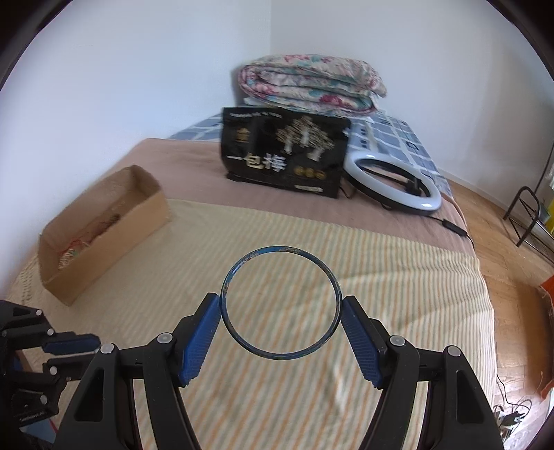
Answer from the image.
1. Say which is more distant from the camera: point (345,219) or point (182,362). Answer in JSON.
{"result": "point (345,219)"}
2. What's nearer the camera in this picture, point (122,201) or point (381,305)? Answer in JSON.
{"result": "point (381,305)"}
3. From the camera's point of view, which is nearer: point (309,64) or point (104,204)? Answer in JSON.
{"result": "point (104,204)"}
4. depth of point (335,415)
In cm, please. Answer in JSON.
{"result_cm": 15.0}
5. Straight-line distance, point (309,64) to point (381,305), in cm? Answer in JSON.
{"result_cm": 104.7}
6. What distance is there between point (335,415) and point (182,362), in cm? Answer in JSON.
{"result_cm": 17.6}
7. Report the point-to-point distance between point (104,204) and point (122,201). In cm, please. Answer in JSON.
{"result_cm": 4.6}
